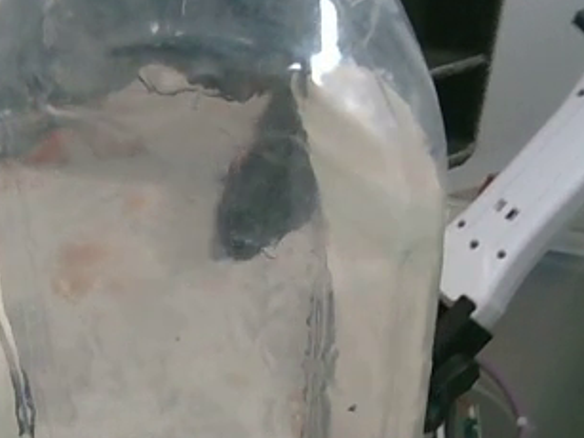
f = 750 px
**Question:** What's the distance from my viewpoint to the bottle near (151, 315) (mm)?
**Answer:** 73

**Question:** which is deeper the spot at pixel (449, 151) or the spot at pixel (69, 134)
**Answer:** spot at pixel (449, 151)

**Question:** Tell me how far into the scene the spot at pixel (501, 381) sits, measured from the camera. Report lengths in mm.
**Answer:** 660

